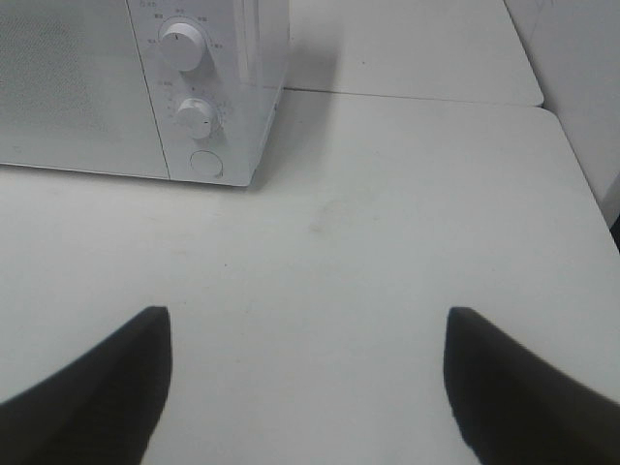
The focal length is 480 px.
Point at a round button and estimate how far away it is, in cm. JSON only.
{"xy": [181, 43], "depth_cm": 41.4}
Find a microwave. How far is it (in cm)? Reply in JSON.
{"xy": [162, 89], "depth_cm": 46.6}
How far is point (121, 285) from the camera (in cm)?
45.9
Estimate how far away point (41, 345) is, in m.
0.41
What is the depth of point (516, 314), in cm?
43.7
